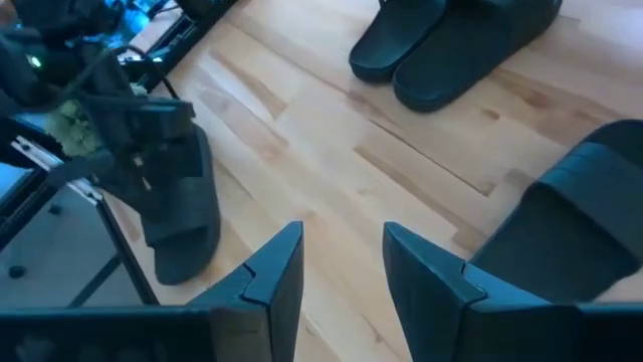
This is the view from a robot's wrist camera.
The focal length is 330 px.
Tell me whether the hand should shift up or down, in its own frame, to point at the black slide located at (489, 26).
Move up.
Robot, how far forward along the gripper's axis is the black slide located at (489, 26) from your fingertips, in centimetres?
Around 32.2 centimetres forward.
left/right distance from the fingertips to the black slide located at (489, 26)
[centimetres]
Around 18.7 centimetres right.
